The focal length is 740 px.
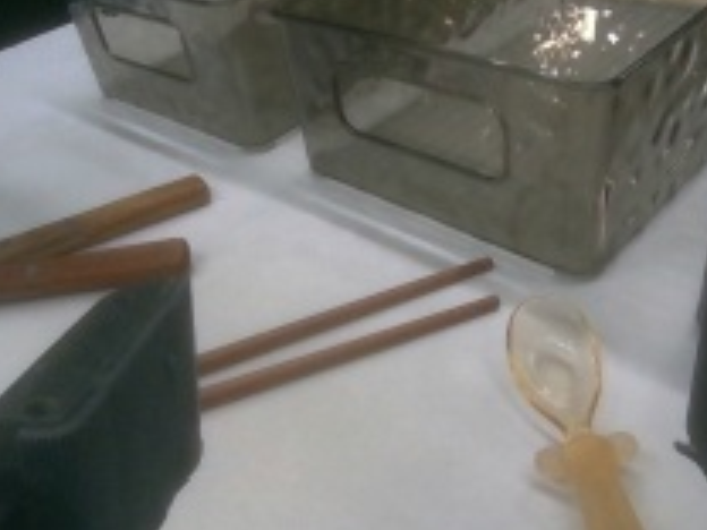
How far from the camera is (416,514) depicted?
0.660 ft

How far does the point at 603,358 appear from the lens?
234 millimetres

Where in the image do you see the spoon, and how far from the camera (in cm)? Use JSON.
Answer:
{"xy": [582, 439], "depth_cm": 20.1}

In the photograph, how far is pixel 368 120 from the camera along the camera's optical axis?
296 millimetres

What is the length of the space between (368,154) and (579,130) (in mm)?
103

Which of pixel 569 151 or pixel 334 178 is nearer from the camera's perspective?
pixel 569 151

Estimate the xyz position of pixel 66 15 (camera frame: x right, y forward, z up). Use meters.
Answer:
(-0.234, 0.610, 0.204)

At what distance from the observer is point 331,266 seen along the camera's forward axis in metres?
0.291

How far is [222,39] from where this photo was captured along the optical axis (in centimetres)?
33.4

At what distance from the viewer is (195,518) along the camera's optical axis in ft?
0.690

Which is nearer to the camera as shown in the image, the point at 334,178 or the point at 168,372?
the point at 168,372

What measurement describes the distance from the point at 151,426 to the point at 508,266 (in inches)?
8.15

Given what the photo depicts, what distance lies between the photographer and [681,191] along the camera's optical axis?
0.295 m

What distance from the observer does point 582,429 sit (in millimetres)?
206

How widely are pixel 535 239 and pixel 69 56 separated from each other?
0.380 m

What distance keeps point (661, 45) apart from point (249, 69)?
186 millimetres

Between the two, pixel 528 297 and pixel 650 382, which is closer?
pixel 650 382

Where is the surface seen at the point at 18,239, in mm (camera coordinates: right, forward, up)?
(-142, 317, 11)
